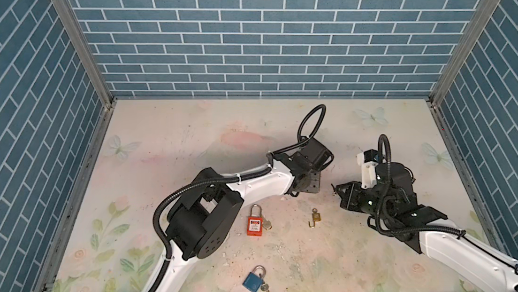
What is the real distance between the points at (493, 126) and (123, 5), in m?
1.111
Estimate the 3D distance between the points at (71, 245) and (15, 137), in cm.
31.0
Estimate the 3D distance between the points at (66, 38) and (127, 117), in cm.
30.7
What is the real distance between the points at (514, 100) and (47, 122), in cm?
123.8
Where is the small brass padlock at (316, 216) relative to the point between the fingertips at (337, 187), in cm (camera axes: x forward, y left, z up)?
6.0, 4.4, -8.8
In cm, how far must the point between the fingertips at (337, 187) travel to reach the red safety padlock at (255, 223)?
23.6
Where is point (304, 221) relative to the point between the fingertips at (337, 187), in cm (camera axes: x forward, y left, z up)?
5.9, 7.6, -10.1
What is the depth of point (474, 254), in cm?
52.2
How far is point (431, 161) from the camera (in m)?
1.077
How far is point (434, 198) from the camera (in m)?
0.993
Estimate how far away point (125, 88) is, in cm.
123.9
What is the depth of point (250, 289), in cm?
82.3
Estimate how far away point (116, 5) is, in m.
0.992
